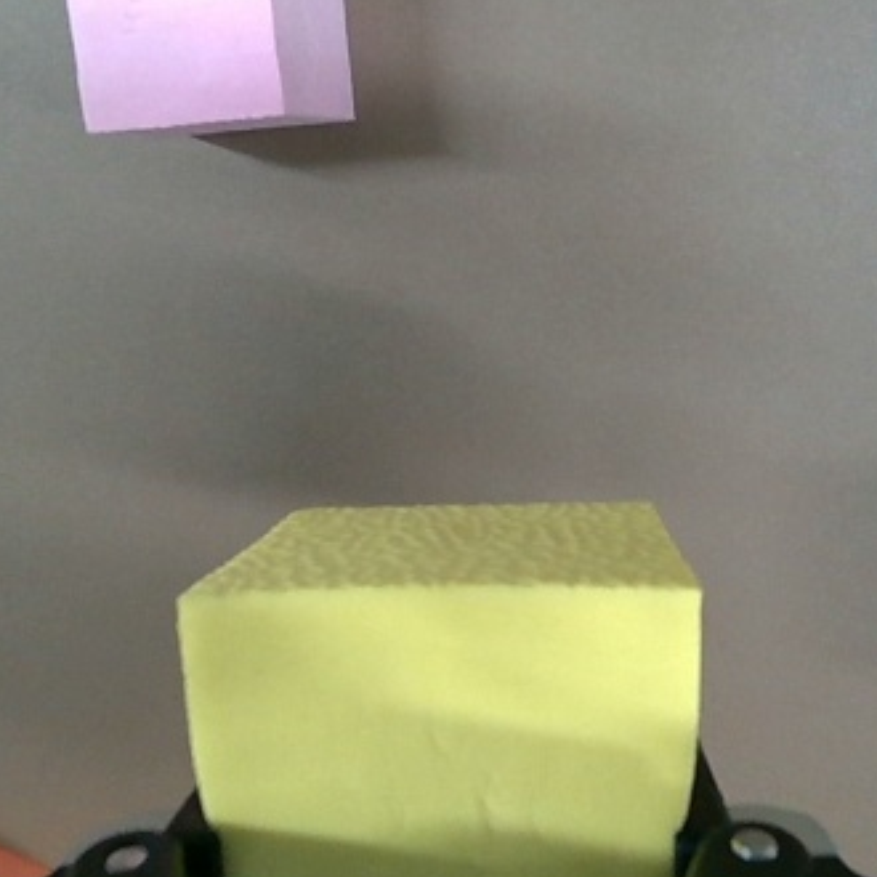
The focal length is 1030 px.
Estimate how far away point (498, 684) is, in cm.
11.1
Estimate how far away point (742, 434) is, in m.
0.331
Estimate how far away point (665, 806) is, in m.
0.115
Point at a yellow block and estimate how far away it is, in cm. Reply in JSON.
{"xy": [445, 694], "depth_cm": 11.2}
